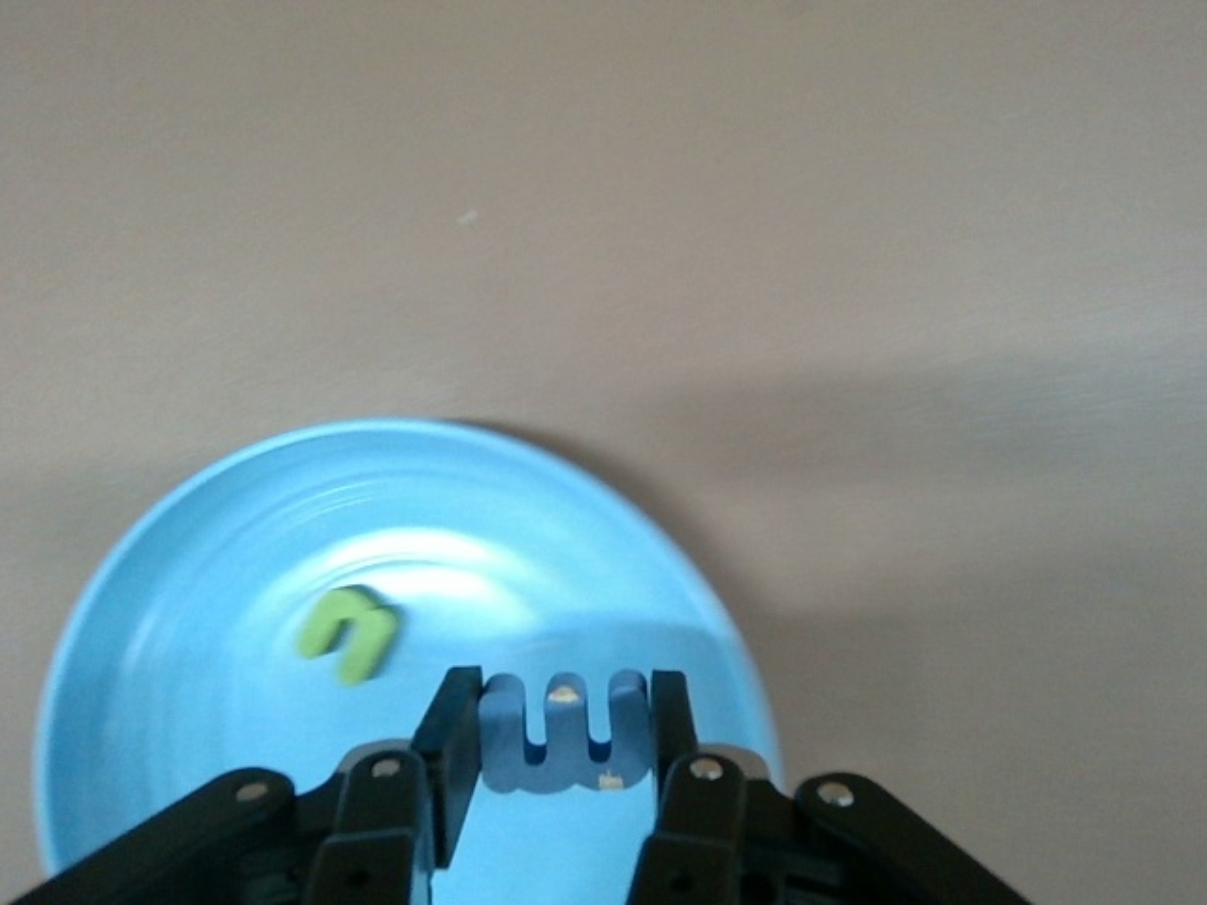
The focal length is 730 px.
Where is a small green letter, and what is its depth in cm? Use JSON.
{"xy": [380, 634], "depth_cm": 20.8}
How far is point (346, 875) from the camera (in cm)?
8.5
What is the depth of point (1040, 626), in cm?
20.3
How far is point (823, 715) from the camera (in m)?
0.208
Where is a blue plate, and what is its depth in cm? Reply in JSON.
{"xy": [172, 641], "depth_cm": 20.9}
